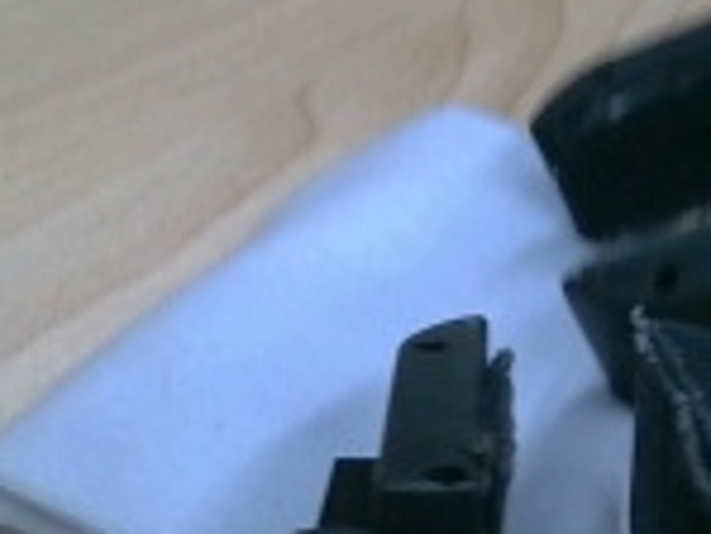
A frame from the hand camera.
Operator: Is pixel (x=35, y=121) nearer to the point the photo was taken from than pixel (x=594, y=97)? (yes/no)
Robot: No
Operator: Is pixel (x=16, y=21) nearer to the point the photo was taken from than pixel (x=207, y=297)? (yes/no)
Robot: No
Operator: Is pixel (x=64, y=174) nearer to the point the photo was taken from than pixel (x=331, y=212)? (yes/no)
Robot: No
